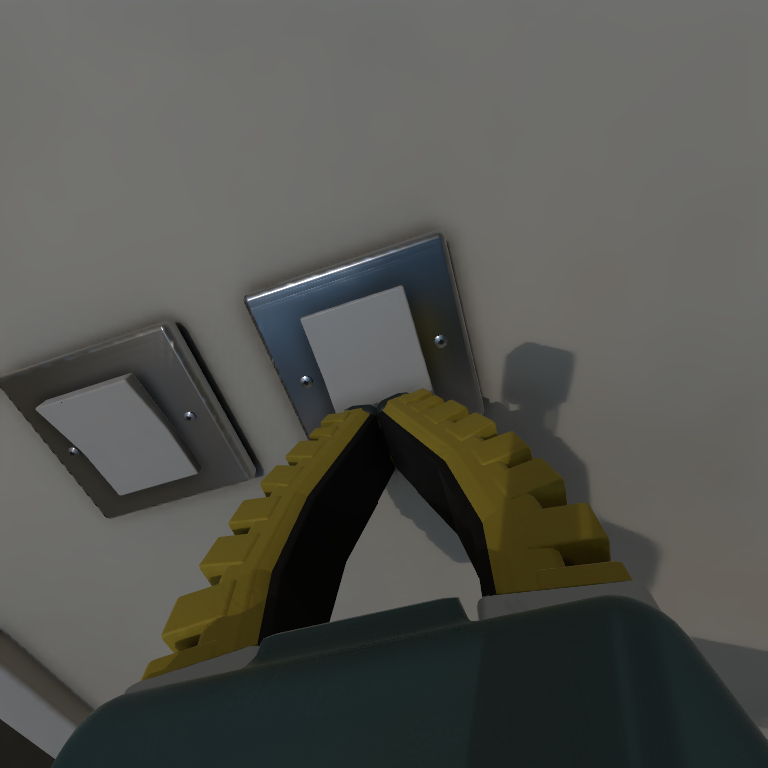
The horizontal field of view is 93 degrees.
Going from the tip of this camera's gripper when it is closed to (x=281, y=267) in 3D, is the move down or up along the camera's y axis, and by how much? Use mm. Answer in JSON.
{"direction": "up", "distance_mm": 68}

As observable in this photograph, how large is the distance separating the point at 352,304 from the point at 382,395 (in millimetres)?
40

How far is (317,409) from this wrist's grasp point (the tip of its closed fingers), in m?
0.044

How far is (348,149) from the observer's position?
137 millimetres

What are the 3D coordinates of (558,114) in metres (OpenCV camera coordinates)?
(0.064, -0.099, 0.134)

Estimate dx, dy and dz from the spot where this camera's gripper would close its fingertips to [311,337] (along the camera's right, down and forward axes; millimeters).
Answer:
(-31, -39, 12)

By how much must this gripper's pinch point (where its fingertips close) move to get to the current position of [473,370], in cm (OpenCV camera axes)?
(3.9, -2.6, 2.4)

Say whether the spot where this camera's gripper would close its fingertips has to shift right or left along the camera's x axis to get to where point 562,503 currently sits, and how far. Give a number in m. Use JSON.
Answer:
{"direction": "right", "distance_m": 0.036}

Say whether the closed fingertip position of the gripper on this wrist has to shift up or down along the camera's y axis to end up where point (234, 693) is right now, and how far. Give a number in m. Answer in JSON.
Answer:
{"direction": "down", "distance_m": 0.018}

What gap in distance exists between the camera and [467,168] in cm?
14.0

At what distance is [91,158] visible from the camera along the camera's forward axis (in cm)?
13.7

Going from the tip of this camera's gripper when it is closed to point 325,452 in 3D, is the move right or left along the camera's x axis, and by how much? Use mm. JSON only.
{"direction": "left", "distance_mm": 19}

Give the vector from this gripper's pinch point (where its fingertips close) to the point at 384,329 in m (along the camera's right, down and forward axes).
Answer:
(-0.001, -0.042, 0.011)

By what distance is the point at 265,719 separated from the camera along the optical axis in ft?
0.134

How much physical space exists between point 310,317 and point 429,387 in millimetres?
58

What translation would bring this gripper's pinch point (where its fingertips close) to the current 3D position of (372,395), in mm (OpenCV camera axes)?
(-6, -14, 19)

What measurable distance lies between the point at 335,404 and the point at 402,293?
0.181 feet

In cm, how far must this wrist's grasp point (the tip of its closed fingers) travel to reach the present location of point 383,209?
8.9

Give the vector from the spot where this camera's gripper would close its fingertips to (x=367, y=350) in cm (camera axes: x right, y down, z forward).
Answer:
(-0.8, -3.4, 1.4)

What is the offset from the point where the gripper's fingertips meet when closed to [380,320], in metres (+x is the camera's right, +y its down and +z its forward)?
(-0.002, -0.045, 0.009)
